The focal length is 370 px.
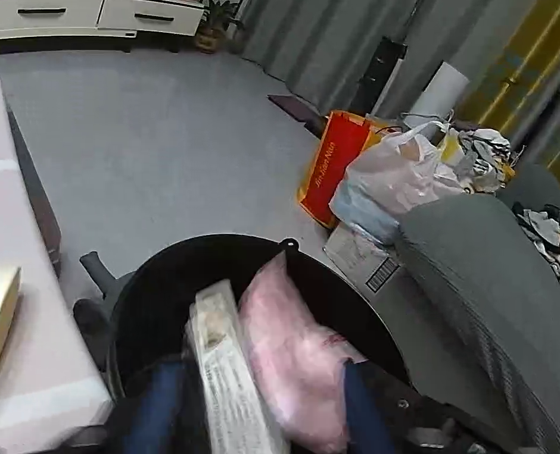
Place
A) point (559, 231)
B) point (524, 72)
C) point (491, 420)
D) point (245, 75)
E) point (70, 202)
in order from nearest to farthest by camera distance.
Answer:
point (491, 420)
point (70, 202)
point (559, 231)
point (524, 72)
point (245, 75)

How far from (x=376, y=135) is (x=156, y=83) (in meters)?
1.041

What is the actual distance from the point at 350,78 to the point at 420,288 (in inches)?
65.93

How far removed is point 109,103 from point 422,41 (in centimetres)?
152.3

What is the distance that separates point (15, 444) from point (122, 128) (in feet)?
3.863

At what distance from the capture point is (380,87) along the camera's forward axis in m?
1.638

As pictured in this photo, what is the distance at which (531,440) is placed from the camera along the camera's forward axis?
0.455 metres

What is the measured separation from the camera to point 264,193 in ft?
3.936

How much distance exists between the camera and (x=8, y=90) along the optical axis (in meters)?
1.038

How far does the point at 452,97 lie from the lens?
1.454 metres

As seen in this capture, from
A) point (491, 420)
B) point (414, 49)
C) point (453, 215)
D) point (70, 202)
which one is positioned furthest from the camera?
point (414, 49)

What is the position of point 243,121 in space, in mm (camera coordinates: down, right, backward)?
(-474, -157, -1579)

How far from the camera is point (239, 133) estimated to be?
146.2cm

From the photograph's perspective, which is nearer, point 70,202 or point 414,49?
point 70,202

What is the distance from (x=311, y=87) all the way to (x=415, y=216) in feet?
5.758

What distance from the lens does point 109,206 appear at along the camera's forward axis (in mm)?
853

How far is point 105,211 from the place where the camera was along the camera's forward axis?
831mm

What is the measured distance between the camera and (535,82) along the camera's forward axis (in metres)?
1.303

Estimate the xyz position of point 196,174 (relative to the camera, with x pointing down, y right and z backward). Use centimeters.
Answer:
(-16.9, -25.8, -111.5)

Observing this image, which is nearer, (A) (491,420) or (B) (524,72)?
(A) (491,420)

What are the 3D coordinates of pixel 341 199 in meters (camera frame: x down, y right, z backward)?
(-0.079, 0.170, -1.006)

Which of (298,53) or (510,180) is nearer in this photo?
(510,180)

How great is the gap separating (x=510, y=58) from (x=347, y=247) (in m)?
1.318
